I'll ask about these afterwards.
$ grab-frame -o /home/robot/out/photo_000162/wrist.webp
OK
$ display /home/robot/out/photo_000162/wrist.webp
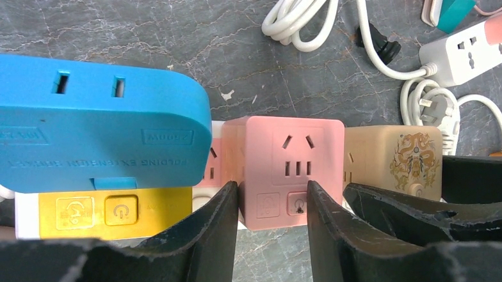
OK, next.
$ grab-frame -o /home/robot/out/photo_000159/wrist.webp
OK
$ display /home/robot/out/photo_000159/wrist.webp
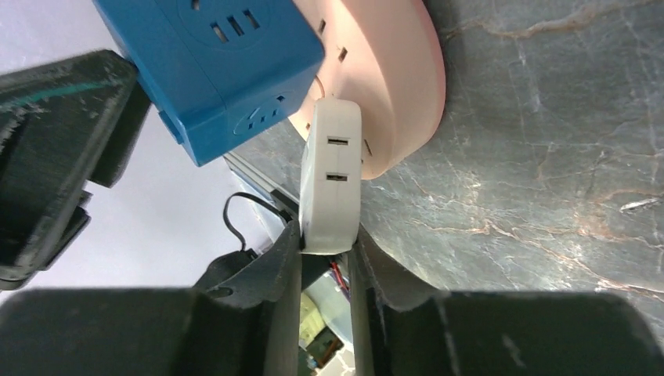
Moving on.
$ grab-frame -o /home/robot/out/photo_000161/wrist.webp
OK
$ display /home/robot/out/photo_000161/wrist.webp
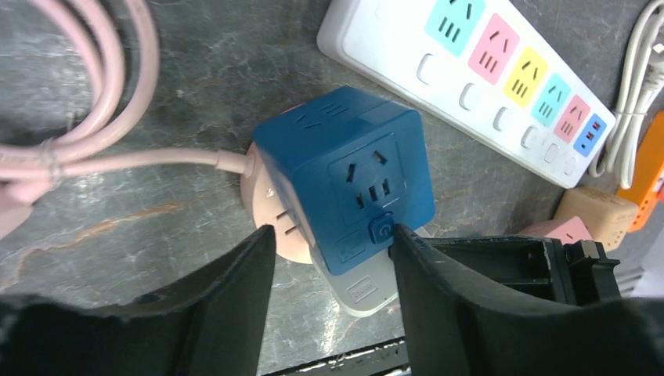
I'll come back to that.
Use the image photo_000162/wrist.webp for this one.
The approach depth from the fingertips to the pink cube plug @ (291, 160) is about one centimetre.
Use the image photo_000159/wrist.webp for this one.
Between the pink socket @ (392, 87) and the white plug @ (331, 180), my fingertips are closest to the white plug.
